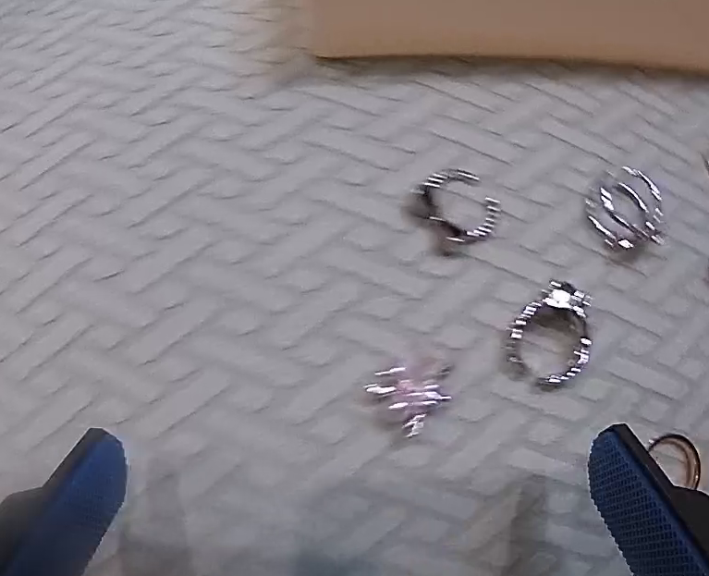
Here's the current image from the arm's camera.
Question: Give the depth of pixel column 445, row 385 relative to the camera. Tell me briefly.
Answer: 5.4 inches, roughly.

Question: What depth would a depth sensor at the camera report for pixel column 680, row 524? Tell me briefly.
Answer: Roughly 2.9 inches from the viewpoint.

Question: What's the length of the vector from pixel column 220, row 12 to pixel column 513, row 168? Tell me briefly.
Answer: About 4.3 inches apart.

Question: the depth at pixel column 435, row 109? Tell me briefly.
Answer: Looks like 6.4 inches.

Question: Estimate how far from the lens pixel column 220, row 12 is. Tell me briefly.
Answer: 6.7 inches from the camera.

